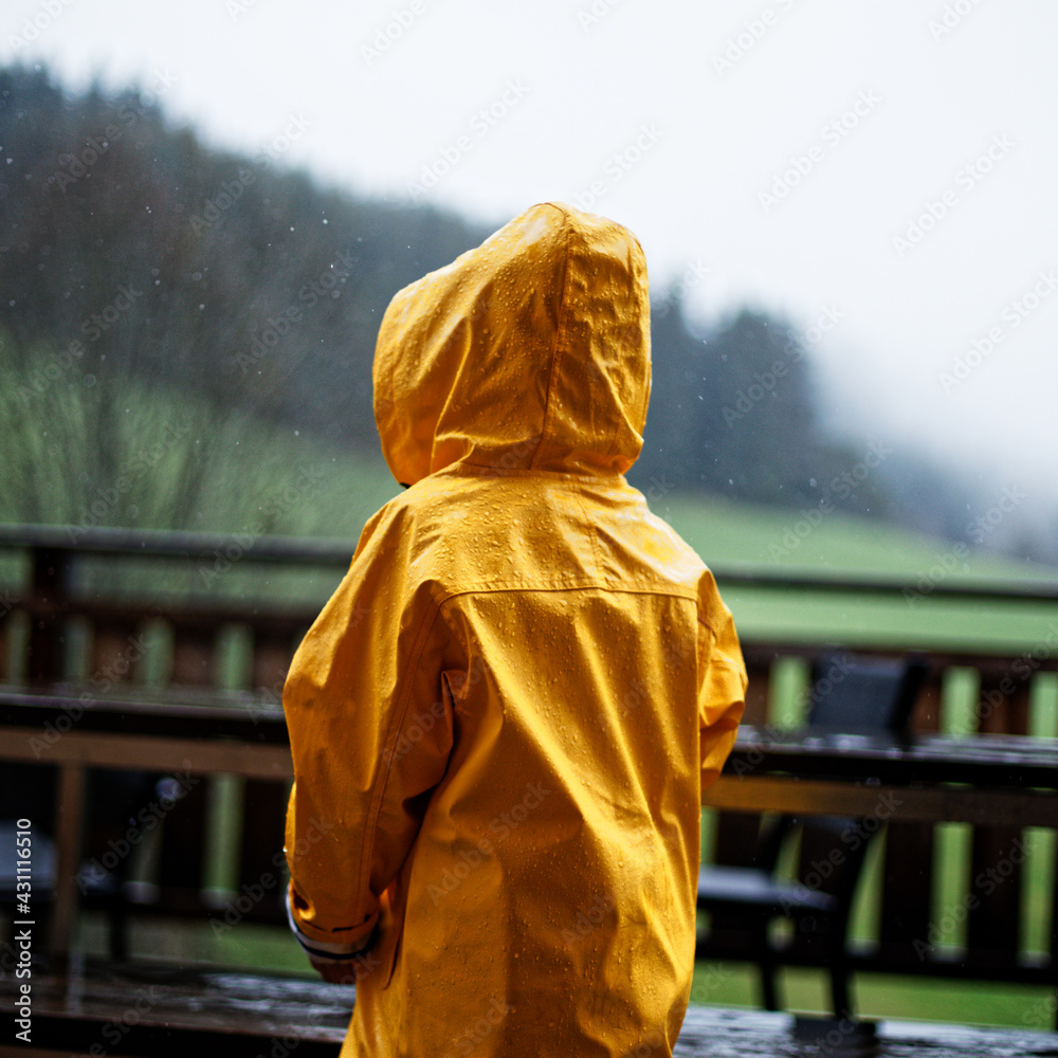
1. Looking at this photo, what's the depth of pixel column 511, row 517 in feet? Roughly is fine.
4 feet
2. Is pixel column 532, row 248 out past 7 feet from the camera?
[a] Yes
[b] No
b
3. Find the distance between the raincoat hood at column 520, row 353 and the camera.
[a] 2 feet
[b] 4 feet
b
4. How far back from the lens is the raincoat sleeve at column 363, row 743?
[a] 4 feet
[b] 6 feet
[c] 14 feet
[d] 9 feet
a
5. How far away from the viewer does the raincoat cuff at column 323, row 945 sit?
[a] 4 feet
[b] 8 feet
a
